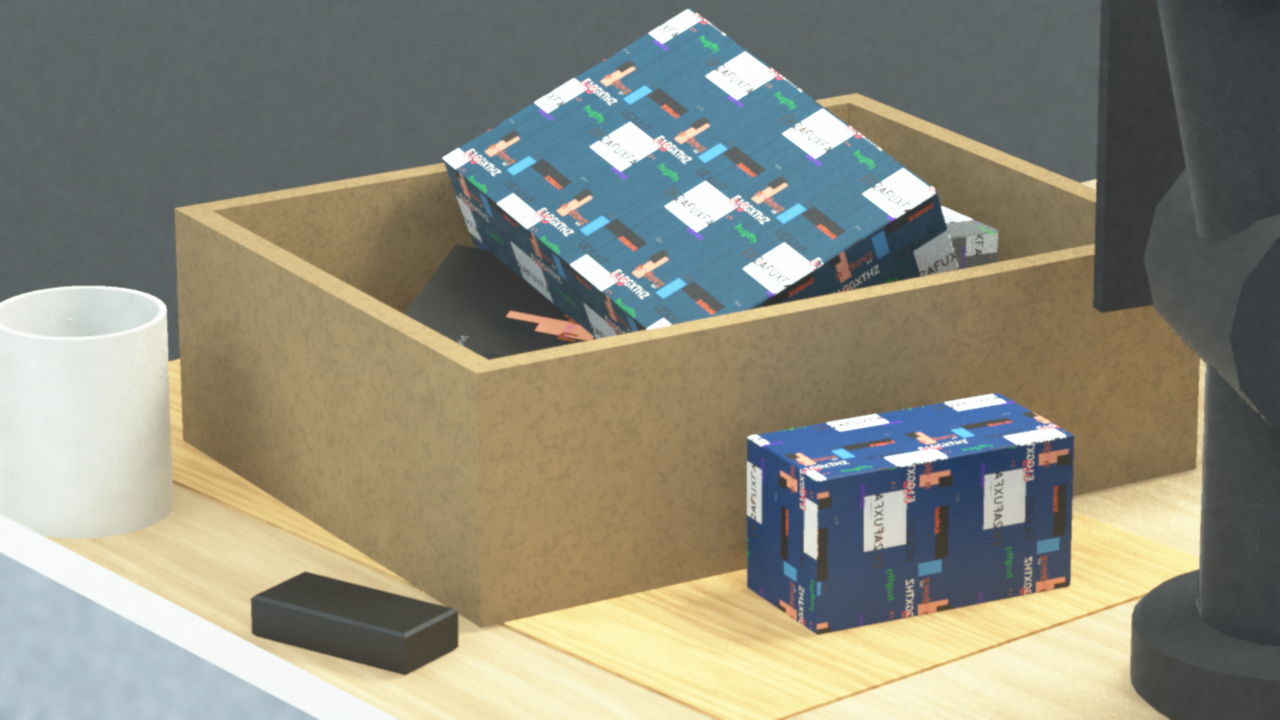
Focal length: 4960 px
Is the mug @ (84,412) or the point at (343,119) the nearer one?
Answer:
The mug @ (84,412).
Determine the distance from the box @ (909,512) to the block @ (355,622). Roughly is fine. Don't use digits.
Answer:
Twenty-five centimetres.
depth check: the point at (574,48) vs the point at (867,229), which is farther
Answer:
The point at (574,48).
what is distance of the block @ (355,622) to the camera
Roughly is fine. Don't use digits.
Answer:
Two hundred eighteen centimetres.
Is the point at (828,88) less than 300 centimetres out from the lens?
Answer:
Nope.
